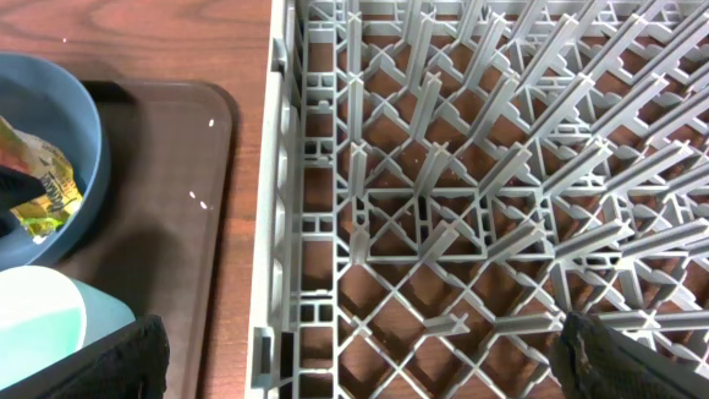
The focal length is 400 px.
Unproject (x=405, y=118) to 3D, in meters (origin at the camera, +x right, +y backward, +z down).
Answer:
(0.045, -0.354, -0.072)

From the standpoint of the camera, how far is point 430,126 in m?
0.353

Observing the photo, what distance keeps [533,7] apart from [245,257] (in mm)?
322

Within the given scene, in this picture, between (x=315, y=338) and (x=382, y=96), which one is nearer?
(x=315, y=338)

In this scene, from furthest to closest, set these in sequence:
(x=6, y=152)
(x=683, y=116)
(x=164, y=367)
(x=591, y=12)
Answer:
1. (x=591, y=12)
2. (x=683, y=116)
3. (x=6, y=152)
4. (x=164, y=367)

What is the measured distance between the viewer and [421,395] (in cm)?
27.5

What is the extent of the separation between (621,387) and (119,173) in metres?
0.370

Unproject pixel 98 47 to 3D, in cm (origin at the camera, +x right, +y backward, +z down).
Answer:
(-24.9, -38.5, -14.8)

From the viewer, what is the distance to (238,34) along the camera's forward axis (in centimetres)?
39.3

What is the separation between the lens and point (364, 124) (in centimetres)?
34.4

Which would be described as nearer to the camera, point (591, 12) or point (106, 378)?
point (106, 378)

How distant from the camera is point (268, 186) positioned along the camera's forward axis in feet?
0.752

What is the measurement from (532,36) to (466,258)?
229 millimetres

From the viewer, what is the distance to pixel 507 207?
1.032 feet

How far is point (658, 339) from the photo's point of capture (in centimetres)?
28.3

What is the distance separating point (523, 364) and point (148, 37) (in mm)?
443

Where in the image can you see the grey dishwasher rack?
(457, 230)

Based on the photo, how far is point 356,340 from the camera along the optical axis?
11.42 inches
